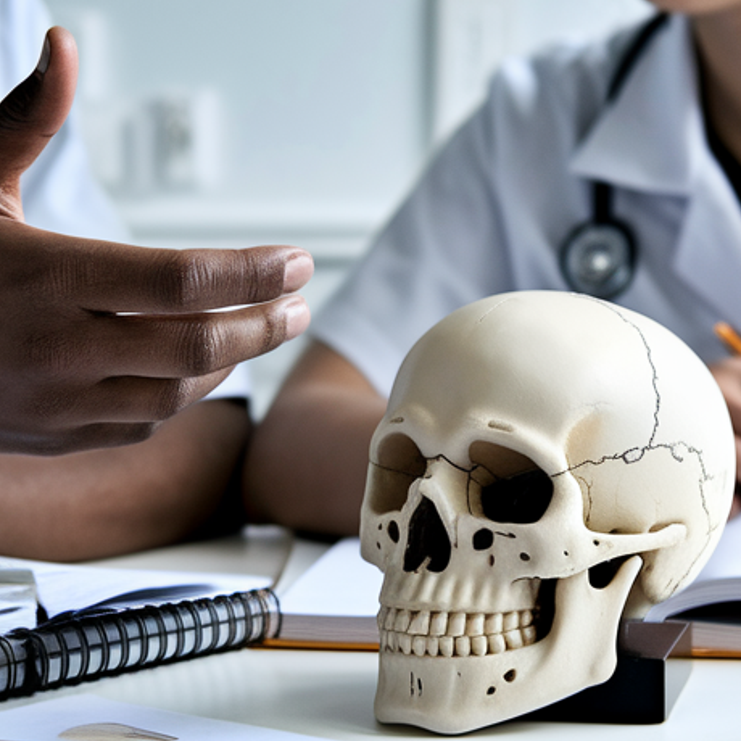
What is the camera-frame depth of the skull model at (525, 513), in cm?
67.1
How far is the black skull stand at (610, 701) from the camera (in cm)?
68.6
